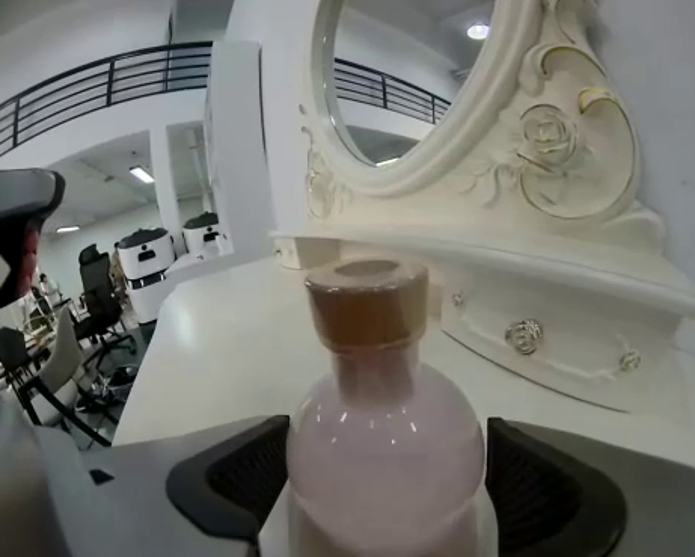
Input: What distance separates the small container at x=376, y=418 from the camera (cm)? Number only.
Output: 5.1
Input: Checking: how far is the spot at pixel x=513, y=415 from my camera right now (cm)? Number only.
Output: 10.3
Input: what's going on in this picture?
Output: a gripper with black fingertips is holding a rounded, pale pinkish bottle with a brown top in front of an ornate cream dressing table, with office chairs and a railing in the background.
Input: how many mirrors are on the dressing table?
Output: there's one mirror.
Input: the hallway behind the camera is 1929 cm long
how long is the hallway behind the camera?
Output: the hallway is 1929 cm long.
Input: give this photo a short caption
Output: gripper holding a bottle at a vanity
